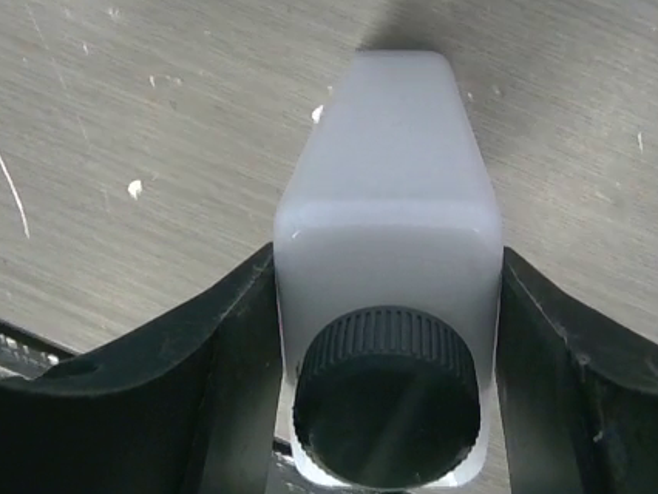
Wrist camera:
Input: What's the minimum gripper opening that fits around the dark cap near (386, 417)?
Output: About 0.033m
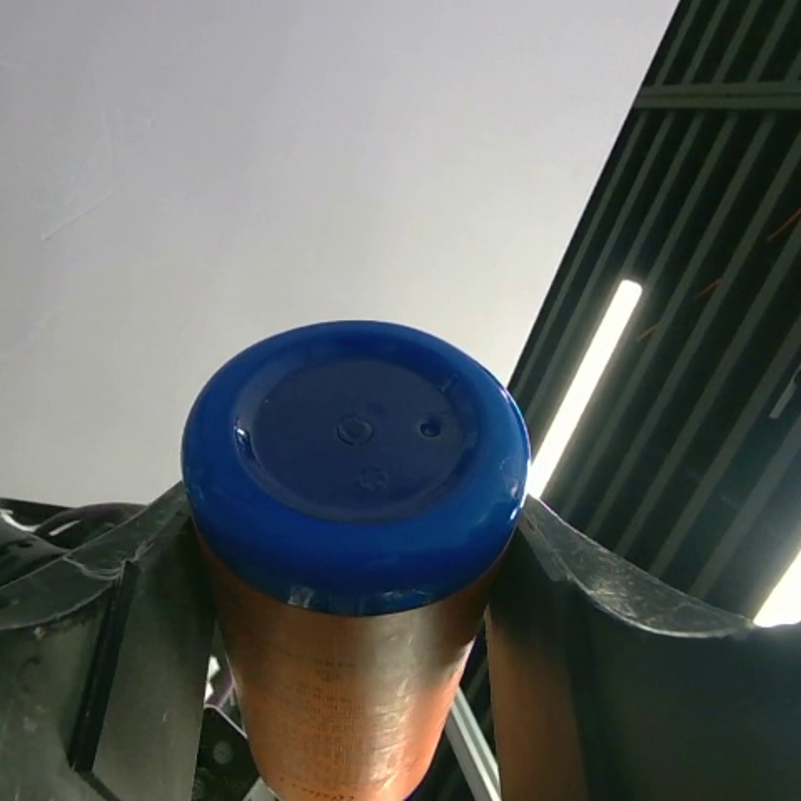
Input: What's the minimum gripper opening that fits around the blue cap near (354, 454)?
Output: About 0.054m
